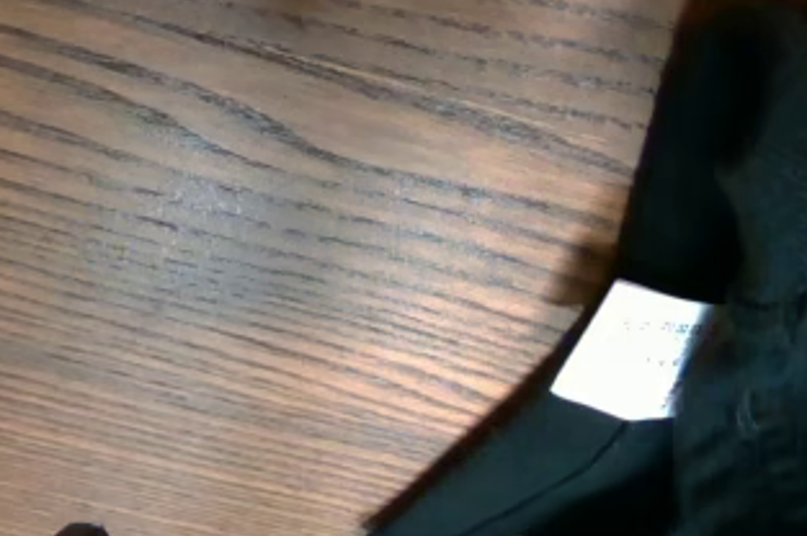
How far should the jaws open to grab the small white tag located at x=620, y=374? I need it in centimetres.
1.9 cm.
